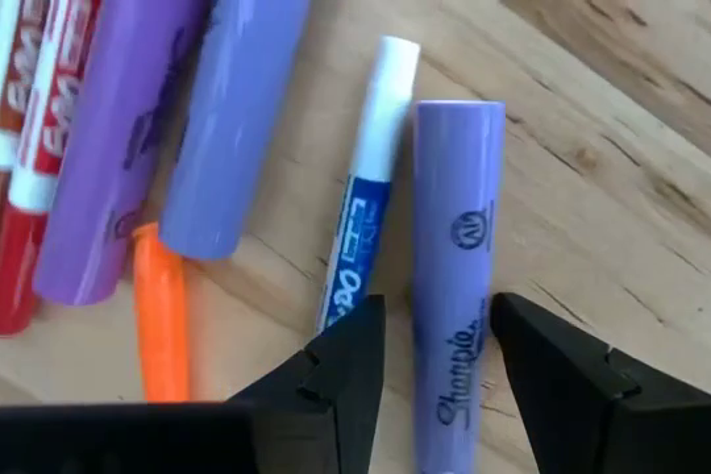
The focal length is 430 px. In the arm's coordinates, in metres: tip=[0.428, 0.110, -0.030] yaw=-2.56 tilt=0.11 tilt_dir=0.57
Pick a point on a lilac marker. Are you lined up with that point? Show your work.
Lilac marker: at (457, 125)
Going straight down, the gripper lands at: (447, 309)
Gap right in the image ≈ 0.000 m
Gap up in the image ≈ 0.048 m
Image right, in the arm's axes = (cos(yaw), sin(yaw)) = (cos(-2.56), sin(-2.56)) = (-0.836, -0.549)
Image up, in the arm's axes = (-sin(yaw), cos(yaw)) = (0.549, -0.836)
Move = gap right · image right + gap up · image up = 0.000 · (-0.836, -0.549) + 0.048 · (0.549, -0.836) = (0.026, -0.040) m
New position = tip + move = (0.428, 0.110) + (0.026, -0.040) = (0.454, 0.070) m
Length of the move = √(0.026² + (-0.040)²) = 0.048 m
Lined up (within 0.02 m)? 0.048 ≥ 0.02, so no
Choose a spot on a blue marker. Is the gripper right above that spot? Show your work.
Blue marker: at (393, 78)
Going straight down, the gripper lands at: (447, 309)
Gap right in the image ≈ -0.014 m
Gap up in the image ≈ 0.056 m
Image right, in the arm's axes = (cos(yaw), sin(yaw)) = (cos(-2.56), sin(-2.56)) = (-0.836, -0.549)
Image up, in the arm's axes = (-sin(yaw), cos(yaw)) = (0.549, -0.836)
Move = gap right · image right + gap up · image up = -0.014 · (-0.836, -0.549) + 0.056 · (0.549, -0.836) = (0.042, -0.039) m
New position = tip + move = (0.428, 0.110) + (0.042, -0.039) = (0.470, 0.071) m
Length of the move = √(0.042² + (-0.039)²) = 0.057 m
Lined up (within 0.02 m)? 0.057 ≥ 0.02, so no
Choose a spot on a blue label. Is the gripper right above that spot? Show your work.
Blue label: at (357, 235)
Going straight down, the gripper lands at: (447, 309)
Gap right in the image ≈ -0.021 m
Gap up in the image ≈ 0.022 m
Image right, in the arm's axes = (cos(yaw), sin(yaw)) = (cos(-2.56), sin(-2.56)) = (-0.836, -0.549)
Image up, in the arm's axes = (-sin(yaw), cos(yaw)) = (0.549, -0.836)
Move = gap right · image right + gap up · image up = -0.021 · (-0.836, -0.549) + 0.022 · (0.549, -0.836) = (0.030, -0.007) m
New position = tip + move = (0.428, 0.110) + (0.030, -0.007) = (0.458, 0.103) m
Length of the move = √(0.030² + (-0.007)²) = 0.031 m
Lined up (within 0.02 m)? 0.031 ≥ 0.02, so no
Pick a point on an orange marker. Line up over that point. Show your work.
Orange marker: at (158, 270)
Going straight down, the gripper lands at: (447, 309)
Gap right in the image ≈ -0.070 m
Gap up in the image ≈ 0.011 m
Image right, in the arm's axes = (cos(yaw), sin(yaw)) = (cos(-2.56), sin(-2.56)) = (-0.836, -0.549)
Image up, in the arm's axes = (-sin(yaw), cos(yaw)) = (0.549, -0.836)
Move = gap right · image right + gap up · image up = -0.070 · (-0.836, -0.549) + 0.011 · (0.549, -0.836) = (0.065, 0.029) m
New position = tip + move = (0.428, 0.110) + (0.065, 0.029) = (0.493, 0.139) m
Length of the move = √(0.065² + 0.029²) = 0.071 m
Already lined up (within 0.02 m)? 0.071 ≥ 0.02, so no
